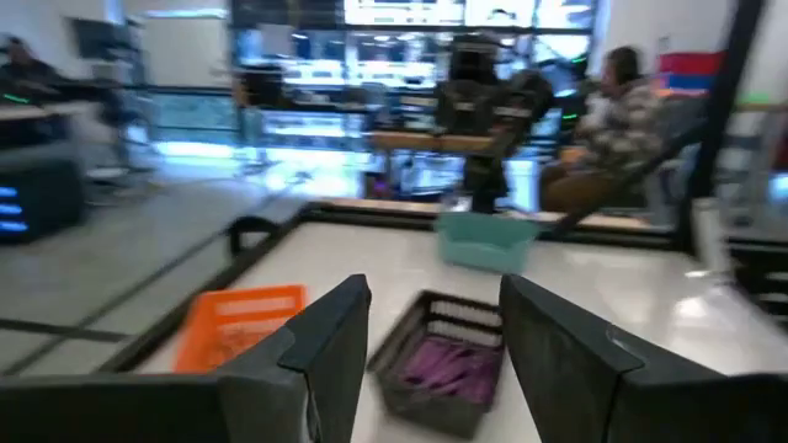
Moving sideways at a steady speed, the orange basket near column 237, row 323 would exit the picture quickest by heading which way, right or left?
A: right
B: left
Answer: B: left
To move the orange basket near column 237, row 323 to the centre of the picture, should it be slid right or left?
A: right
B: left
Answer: A: right
